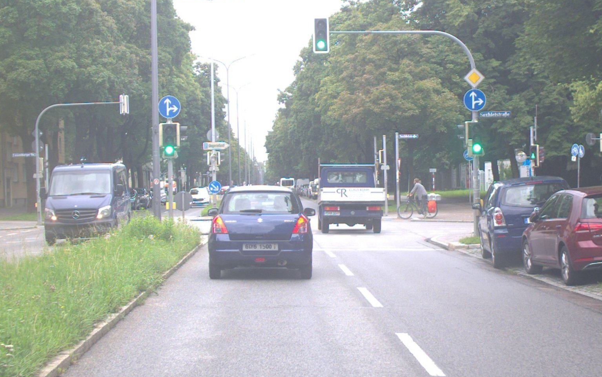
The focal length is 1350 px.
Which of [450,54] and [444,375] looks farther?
[450,54]

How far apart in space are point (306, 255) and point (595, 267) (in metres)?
4.35

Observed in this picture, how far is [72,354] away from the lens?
1124 centimetres

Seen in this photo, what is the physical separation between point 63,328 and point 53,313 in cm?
30

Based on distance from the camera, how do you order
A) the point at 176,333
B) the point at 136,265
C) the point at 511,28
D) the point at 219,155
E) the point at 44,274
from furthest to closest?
the point at 511,28
the point at 219,155
the point at 136,265
the point at 44,274
the point at 176,333

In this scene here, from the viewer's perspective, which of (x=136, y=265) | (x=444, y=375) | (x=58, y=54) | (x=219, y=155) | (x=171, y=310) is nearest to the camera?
(x=444, y=375)

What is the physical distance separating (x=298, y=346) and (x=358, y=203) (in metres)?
29.0

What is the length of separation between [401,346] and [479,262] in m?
13.8

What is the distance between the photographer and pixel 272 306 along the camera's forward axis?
54.6 feet

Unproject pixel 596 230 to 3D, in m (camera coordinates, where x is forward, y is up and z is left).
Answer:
(19.97, -0.61, -4.37)

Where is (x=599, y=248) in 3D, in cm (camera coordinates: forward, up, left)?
(1983, -87, -438)

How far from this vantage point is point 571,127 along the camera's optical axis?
72403 millimetres

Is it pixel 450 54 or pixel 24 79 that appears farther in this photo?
pixel 450 54

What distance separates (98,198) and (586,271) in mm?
20332

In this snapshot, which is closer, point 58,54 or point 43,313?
point 43,313

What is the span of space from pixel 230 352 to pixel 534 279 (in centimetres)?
1067

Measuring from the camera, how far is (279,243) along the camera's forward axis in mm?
20580

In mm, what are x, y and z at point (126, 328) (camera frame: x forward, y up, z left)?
(14127, -1462, 1838)

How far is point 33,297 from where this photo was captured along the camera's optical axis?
40.8ft

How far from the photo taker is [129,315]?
14.4 meters

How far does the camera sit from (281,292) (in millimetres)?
18980

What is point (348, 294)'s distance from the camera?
18.6 m

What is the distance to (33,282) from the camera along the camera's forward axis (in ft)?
44.7
